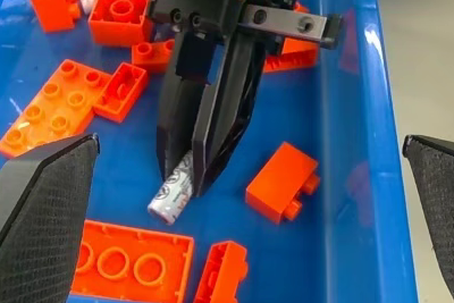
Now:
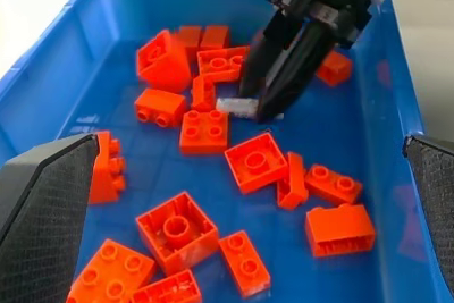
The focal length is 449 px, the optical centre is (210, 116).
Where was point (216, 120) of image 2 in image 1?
out of view
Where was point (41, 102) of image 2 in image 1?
out of view
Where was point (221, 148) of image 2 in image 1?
out of view
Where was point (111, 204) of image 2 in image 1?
[68, 34]
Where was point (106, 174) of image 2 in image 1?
out of view
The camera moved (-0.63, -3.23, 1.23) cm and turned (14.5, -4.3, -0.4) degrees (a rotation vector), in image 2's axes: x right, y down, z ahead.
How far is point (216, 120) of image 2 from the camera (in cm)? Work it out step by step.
Match in image 1: out of view, so can't triangulate
Estimated depth ≈ 28.4 cm
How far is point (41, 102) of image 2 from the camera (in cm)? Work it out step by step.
Match in image 1: out of view, so can't triangulate
Estimated depth ≈ 28.1 cm
